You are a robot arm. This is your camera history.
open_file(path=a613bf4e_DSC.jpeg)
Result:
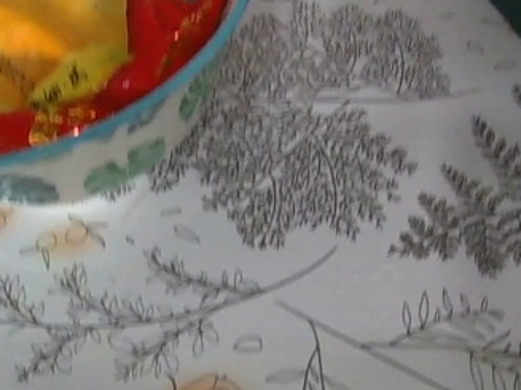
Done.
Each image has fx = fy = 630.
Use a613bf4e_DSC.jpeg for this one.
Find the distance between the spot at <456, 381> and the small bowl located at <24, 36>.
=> 140 millimetres
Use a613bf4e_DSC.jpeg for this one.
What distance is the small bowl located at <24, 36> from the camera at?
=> 167 millimetres
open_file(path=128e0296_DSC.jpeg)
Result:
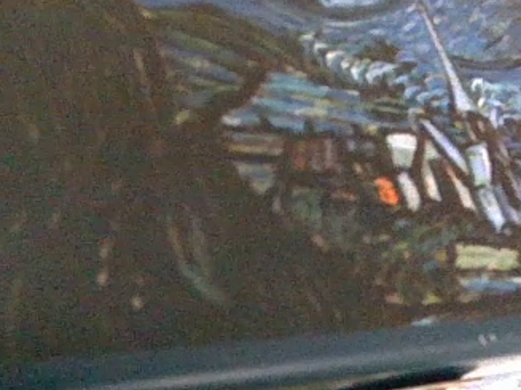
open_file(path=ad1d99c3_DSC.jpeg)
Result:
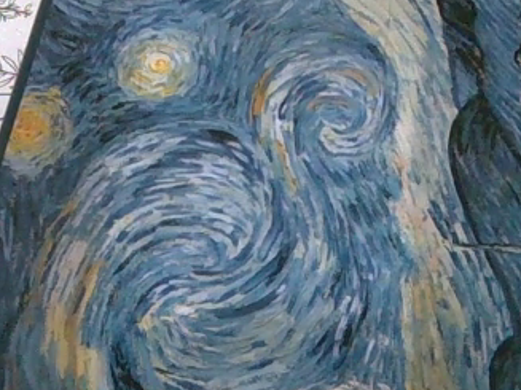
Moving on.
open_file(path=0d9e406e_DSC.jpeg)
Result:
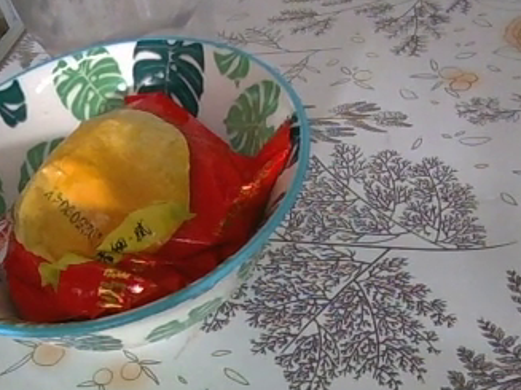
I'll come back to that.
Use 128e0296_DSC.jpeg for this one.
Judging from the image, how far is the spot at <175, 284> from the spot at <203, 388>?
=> 14 millimetres
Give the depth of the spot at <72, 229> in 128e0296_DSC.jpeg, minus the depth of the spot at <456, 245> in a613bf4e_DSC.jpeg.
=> -90 millimetres
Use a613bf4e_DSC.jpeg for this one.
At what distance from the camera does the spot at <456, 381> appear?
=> 144 millimetres
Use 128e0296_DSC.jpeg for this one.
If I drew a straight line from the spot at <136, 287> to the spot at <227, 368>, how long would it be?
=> 15 millimetres
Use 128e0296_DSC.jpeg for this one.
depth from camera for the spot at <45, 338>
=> 69 millimetres
